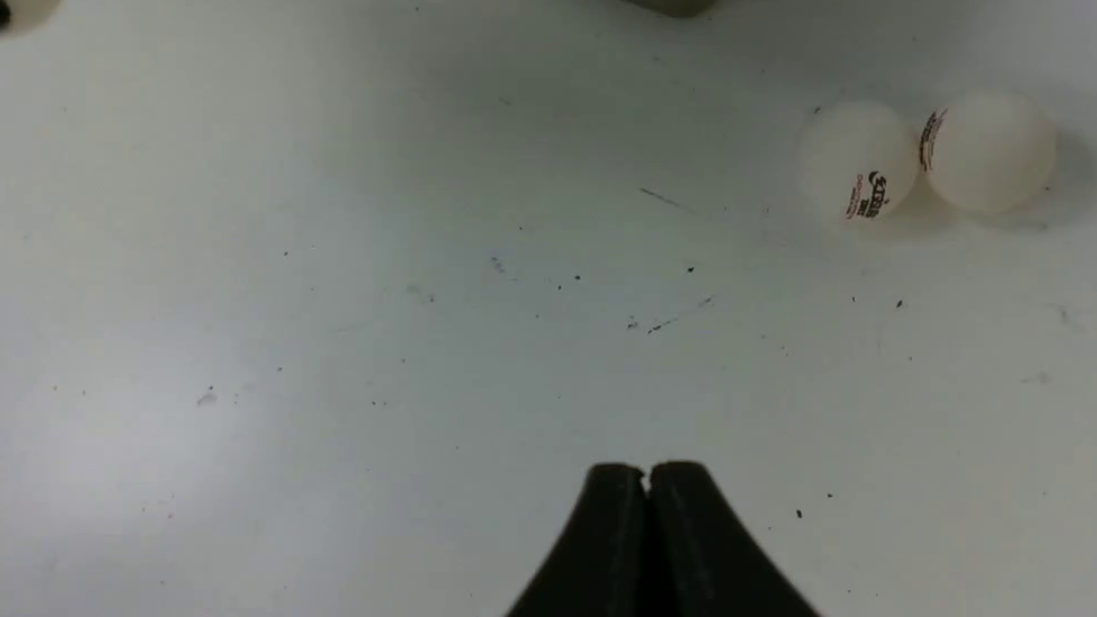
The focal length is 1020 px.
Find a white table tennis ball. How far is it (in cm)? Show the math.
Location: (989, 136)
Edges: (984, 212), (990, 91)
Apparent size = √((990 - 984)² + (212 - 91)²) = 121 px
True size ≈ 3.8 cm
Distance = focal length · true size / apparent size = 1020 · 3.8 / 121 = 32.0 cm
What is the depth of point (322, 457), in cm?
34.8
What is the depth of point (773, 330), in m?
0.34
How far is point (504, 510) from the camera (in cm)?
33.3
